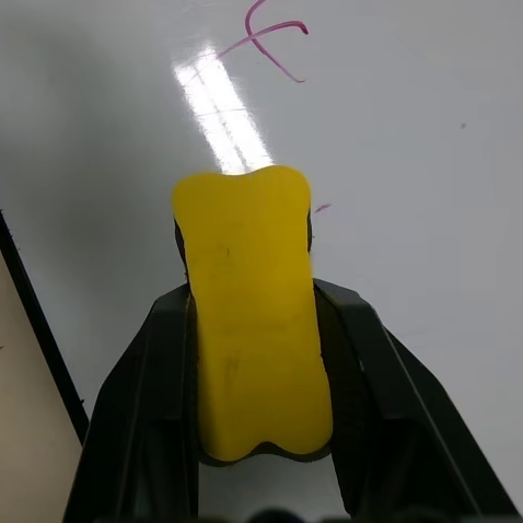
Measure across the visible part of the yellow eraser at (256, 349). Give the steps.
True size ≈ 5.7 cm
Endpoints: (239, 175), (266, 447)
Size in pixels = √((266 − 239)² + (447 − 175)²) = 273 px
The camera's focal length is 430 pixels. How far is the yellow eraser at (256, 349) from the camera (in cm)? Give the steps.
Depth = focal length × true size ÷ size in pixels = 430 × 5.7 ÷ 273 = 9.0 cm
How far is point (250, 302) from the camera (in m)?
0.085
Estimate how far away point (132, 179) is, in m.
0.133
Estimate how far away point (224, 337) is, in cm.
8.2
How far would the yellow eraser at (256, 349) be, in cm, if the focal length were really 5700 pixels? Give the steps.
Depth = focal length × true size ÷ size in pixels = 5700 × 5.7 ÷ 273 = 119.0 cm
